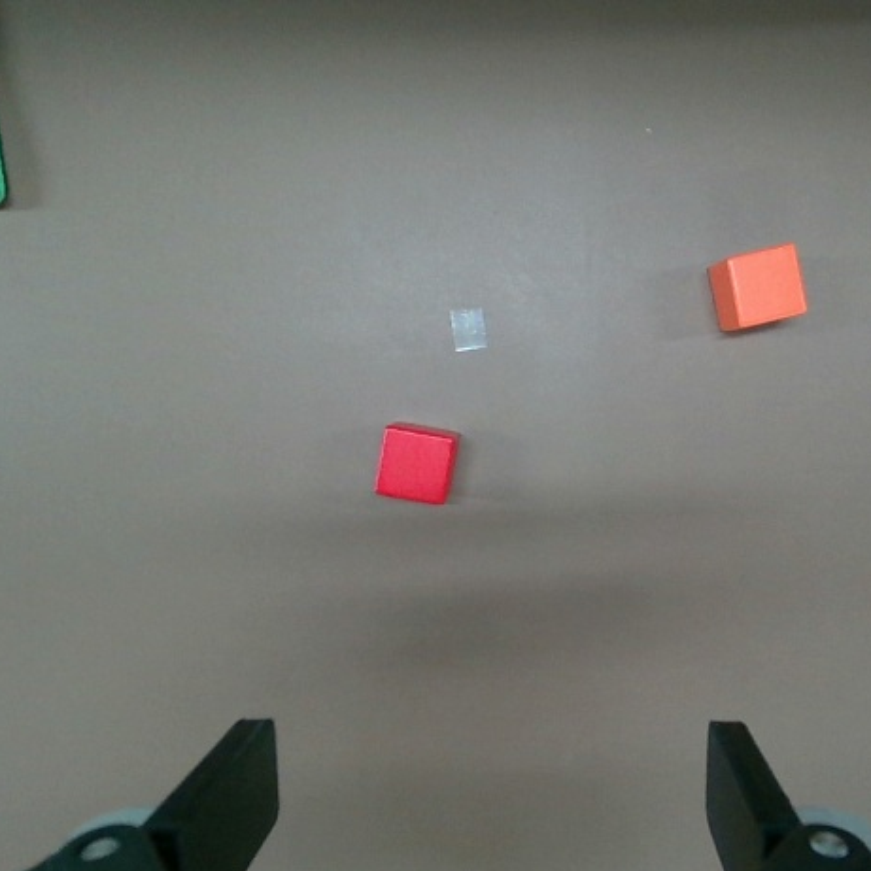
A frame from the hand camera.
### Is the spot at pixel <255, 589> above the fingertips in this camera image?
yes

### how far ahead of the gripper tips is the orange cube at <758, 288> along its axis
roughly 358 millimetres

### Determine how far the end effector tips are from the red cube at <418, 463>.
roughly 356 millimetres

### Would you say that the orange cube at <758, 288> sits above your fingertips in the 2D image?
yes

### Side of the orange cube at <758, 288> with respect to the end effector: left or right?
right

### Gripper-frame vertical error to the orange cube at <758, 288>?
152 millimetres up

